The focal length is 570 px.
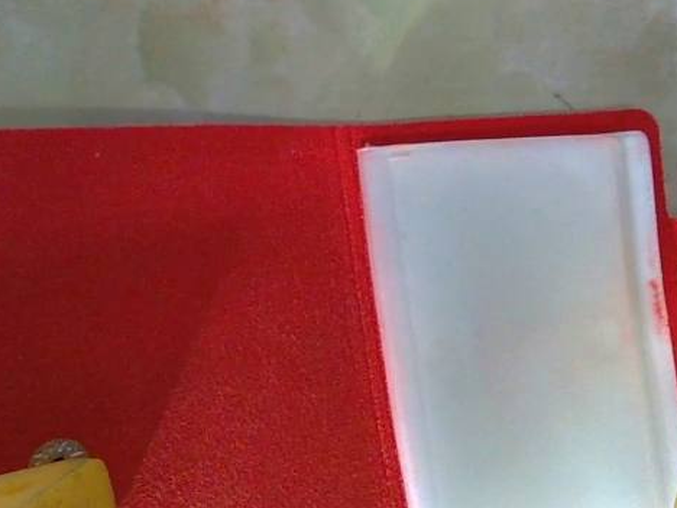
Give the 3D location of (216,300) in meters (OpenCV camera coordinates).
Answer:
(-0.023, 0.009, 0.111)

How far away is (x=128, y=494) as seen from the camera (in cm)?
10.5

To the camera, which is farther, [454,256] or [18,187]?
[454,256]

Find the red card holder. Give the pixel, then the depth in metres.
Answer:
(141, 336), 0.107 metres

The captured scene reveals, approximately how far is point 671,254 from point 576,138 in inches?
1.65

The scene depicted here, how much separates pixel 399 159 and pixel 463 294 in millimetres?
33

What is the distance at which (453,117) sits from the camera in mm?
130

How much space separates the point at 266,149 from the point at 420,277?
0.135 feet

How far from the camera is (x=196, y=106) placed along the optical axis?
0.375 ft

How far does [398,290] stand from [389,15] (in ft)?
0.20

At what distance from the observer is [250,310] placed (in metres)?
0.11

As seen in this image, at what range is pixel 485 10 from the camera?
135 mm

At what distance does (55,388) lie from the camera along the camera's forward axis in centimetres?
10.2

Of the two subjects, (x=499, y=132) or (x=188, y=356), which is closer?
(x=188, y=356)

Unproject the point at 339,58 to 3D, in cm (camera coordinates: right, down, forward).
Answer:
(0.0, -4.2, 12.4)

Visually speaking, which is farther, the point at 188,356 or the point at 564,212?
the point at 564,212

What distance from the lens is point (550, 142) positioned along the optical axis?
134 mm

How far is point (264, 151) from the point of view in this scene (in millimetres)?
116
